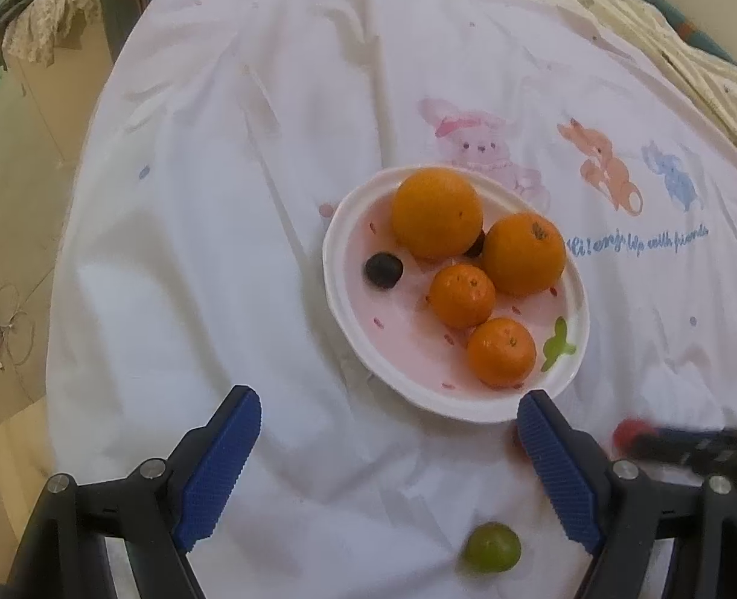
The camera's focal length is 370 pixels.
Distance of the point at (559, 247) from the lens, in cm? 23.3 centimetres.
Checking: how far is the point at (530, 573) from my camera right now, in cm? 16.8 centimetres.
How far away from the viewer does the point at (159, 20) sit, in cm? 25.0 centimetres.
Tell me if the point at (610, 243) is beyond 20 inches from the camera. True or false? False.
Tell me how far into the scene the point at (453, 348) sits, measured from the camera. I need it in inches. 9.4 inches.
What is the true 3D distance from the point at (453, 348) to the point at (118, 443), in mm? 211 millimetres.
